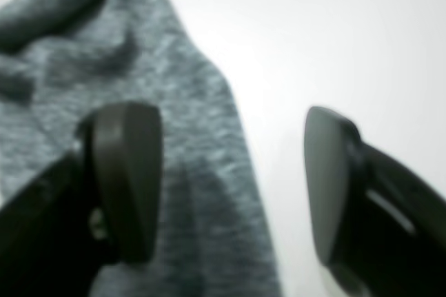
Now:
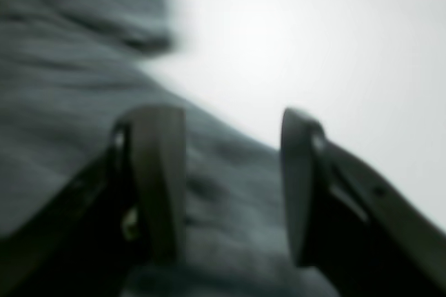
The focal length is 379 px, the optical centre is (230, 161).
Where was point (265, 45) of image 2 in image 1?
out of view
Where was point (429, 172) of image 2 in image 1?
out of view
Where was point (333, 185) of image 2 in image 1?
on the gripper
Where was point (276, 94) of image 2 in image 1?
out of view
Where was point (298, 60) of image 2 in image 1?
out of view
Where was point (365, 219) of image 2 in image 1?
on the gripper
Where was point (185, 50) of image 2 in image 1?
out of view
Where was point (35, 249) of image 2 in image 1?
on the gripper
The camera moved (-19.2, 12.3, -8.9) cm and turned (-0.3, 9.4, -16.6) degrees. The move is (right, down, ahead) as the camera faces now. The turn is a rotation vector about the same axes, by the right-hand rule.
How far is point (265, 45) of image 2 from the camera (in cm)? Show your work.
In image 1: out of view, so can't triangulate
Estimated depth ≈ 19.8 cm
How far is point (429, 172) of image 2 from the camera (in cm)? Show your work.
In image 1: out of view, so can't triangulate
Estimated depth ≈ 17.7 cm
